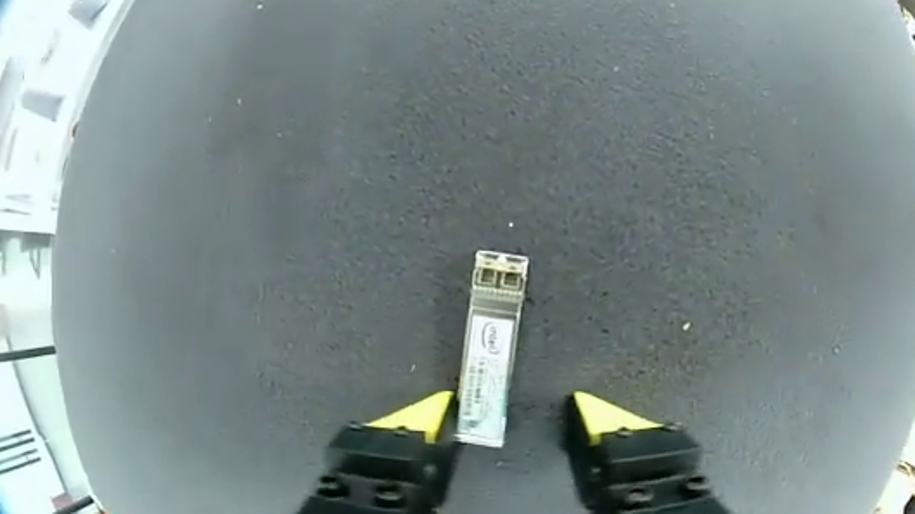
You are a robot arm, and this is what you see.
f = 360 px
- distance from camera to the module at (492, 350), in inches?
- The camera is 4in from the module at (492, 350).
